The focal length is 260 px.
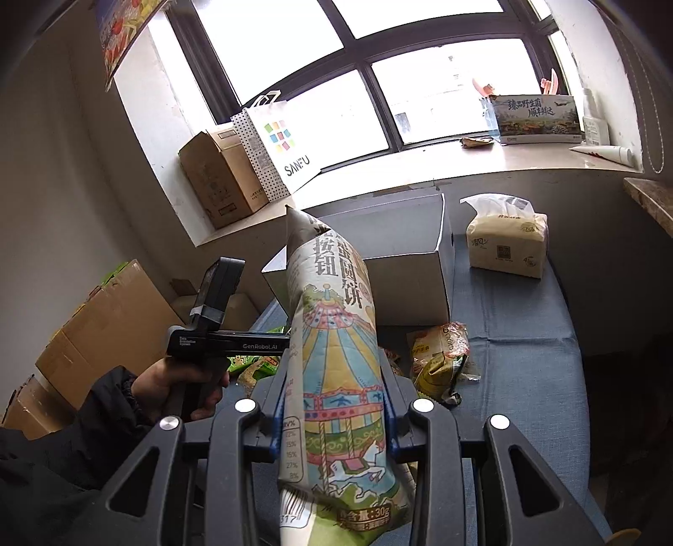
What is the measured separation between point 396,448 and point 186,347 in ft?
0.702

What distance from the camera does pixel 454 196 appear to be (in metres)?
0.468

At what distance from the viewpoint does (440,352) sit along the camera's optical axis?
28.5 centimetres

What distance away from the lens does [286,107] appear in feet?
3.078

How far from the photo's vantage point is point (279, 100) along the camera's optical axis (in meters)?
0.942

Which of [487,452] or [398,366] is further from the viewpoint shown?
[398,366]

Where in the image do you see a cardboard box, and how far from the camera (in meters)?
(219, 177), 0.854 meters

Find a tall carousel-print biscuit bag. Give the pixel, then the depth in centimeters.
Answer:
[336,360], 8.8 centimeters

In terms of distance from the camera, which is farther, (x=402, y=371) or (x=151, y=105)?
(x=151, y=105)

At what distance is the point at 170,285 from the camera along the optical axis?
1.311 metres

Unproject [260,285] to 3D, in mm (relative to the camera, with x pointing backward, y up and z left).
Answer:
(-932, 21, 260)

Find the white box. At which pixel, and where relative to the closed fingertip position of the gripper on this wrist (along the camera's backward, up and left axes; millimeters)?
[412,276], offset (-182, 54, -100)

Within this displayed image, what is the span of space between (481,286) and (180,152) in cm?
111.4

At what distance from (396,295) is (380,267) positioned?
0.154ft

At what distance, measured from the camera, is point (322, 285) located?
0.366ft

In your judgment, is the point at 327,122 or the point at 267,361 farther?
the point at 327,122

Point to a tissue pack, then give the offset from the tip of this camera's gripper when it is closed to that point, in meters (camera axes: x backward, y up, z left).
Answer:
(507, 241), offset (-0.195, 0.112, -0.268)

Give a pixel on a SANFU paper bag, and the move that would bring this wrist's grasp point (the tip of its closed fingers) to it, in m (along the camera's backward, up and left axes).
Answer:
(277, 142), offset (-0.766, 0.628, 0.216)

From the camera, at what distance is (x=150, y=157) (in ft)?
2.417

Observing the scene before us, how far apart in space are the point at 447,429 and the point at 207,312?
235 mm

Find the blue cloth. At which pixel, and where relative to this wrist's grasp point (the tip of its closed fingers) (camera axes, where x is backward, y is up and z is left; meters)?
[525, 336], offset (-0.131, -0.022, -0.247)

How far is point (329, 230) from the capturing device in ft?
0.464

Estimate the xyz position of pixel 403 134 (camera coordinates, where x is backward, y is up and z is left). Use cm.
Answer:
(-90.4, 65.2, -30.0)
